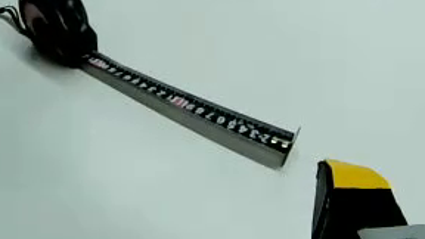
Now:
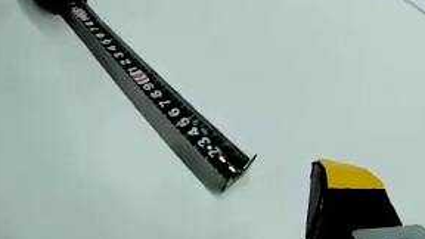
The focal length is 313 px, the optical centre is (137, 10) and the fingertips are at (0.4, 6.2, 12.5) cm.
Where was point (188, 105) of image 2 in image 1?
[229, 111]
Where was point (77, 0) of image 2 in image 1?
[90, 52]
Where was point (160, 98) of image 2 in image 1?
[204, 113]
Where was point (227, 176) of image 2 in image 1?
[285, 151]
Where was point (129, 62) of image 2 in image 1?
[164, 93]
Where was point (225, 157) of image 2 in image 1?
[275, 139]
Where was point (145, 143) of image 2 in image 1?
[196, 151]
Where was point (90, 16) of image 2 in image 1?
[109, 64]
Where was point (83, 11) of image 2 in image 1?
[100, 60]
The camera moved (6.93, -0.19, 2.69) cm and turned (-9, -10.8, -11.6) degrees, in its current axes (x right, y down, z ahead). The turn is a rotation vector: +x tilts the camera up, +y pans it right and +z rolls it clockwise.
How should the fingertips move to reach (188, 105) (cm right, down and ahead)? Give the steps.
In image 1: (229, 111)
Lens distortion: noticeable, but triangulation still works here
Without the rotation = (229, 111) rotated by (9, 10.8, 11.6) degrees = (273, 87)
Disparity in x = 273 − 188 = 85 px
Pixels from centre = 273 − 137 = 136 px
Depth = (focal length × move right − pixels from centre × move ahead) / disparity = (313 × 6.93 − 136 × 2.69) / 85 = (2169.09 − 365.84) / 85 = 1803.25 / 85 = 21.2 cm
Right of the camera ≈ 3.6 cm
Down from the camera ≈ 6.7 cm
Offset = (right, down, depth) − fingertips = (3.6, 6.7, 21.2) − (0.4, 6.2, 12.5) = (3.2, 0.5, 8.7) cm
Between the fingers? no
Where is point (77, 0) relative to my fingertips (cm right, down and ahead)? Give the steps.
In image 1: (90, 52)
Lens distortion: small
Without the rotation = (90, 52) rotated by (9, 10.8, 11.6) degrees = (147, -2)
Disparity in x = 147 − 77 = 70 px
Pixels from centre = 147 − 137 = 10 px
Depth = (focal length × move right − pixels from centre × move ahead) / disparity = (313 × 6.93 − 10 × 2.69) / 70 = (2169.09 − 26.9) / 70 = 2142.19 / 70 = 30.6 cm
Right of the camera = (x − centre x) × depth / focal length = (77 − 137) × 30.6 / 313 = -5.9 cm
Down from the camera = (y − centre y) × depth / focal length = (0 − 10) × 30.6 / 313 = -1.0 cm
Offset = (right, down, depth) − fingertips = (-5.9, -1.0, 30.6) − (0.4, 6.2, 12.5) = (-6.3, -7.2, 18.1) cm
Between the fingers? no
